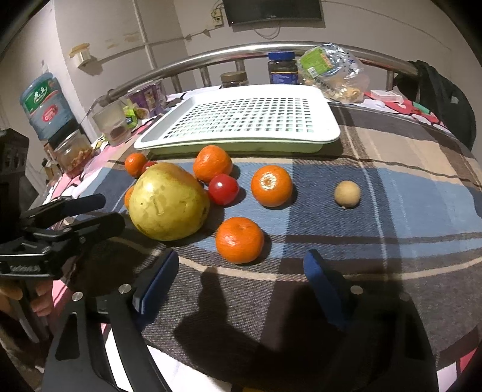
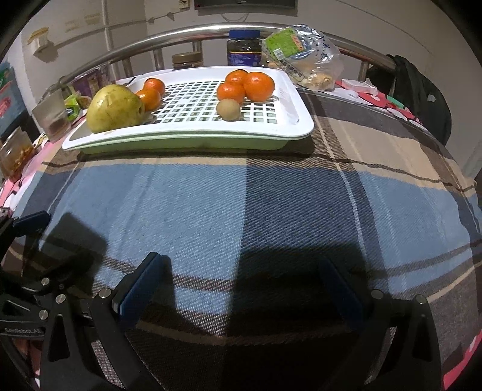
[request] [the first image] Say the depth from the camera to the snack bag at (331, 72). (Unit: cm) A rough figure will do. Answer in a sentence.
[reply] The camera is separated from the snack bag at (331, 72) by 31 centimetres.
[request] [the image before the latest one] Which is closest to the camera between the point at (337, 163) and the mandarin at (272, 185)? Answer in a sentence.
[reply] Comparing the point at (337, 163) with the mandarin at (272, 185), the nearer to the camera is the mandarin at (272, 185).
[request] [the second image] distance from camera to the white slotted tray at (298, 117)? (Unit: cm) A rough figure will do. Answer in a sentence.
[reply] Relative to the camera, the white slotted tray at (298, 117) sits at a depth of 16 centimetres.
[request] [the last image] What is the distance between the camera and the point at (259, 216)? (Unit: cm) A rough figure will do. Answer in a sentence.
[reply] Measured from the camera, the point at (259, 216) is 13 centimetres away.
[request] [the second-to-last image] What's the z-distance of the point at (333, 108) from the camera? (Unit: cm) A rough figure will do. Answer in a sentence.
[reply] The depth of the point at (333, 108) is 32 centimetres.
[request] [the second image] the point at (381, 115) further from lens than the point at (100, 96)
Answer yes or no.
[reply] Yes
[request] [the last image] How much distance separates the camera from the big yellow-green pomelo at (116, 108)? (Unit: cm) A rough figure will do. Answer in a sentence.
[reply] The big yellow-green pomelo at (116, 108) appears at a camera distance of 15 centimetres.
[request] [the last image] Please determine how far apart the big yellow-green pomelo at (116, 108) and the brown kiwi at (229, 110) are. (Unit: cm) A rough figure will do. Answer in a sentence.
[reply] The distance separating the big yellow-green pomelo at (116, 108) and the brown kiwi at (229, 110) is roughly 13 centimetres.
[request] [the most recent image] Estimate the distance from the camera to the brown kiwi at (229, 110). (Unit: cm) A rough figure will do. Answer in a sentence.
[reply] The camera sees the brown kiwi at (229, 110) at a depth of 18 centimetres.
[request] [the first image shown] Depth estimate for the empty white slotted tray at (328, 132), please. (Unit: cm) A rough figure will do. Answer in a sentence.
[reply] The empty white slotted tray at (328, 132) appears at a camera distance of 19 centimetres.
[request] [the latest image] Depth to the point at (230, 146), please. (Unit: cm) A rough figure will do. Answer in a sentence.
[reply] Measured from the camera, the point at (230, 146) is 17 centimetres away.
